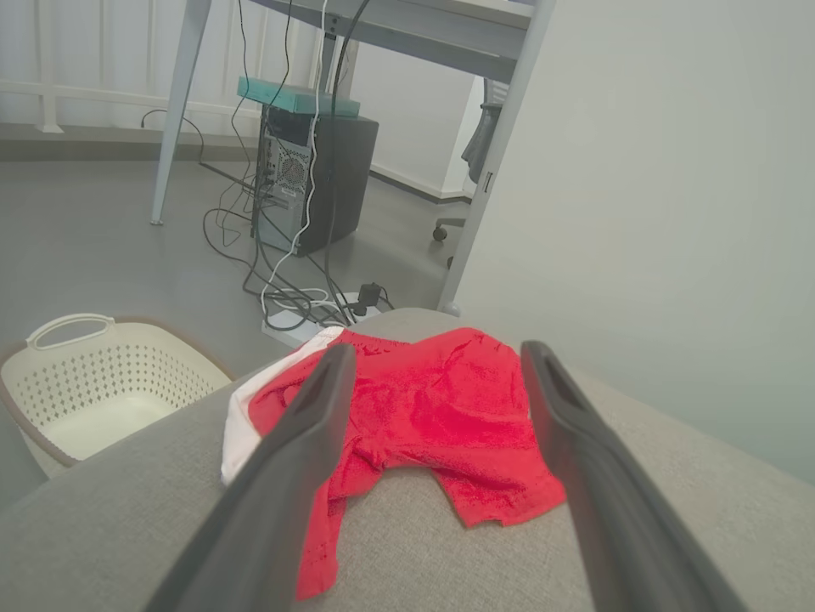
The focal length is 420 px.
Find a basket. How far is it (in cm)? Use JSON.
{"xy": [105, 374], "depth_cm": 66.5}
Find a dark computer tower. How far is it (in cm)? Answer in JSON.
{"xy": [318, 179], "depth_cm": 133.2}
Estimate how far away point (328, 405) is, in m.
0.081
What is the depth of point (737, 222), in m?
0.593
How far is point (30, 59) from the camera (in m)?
1.409
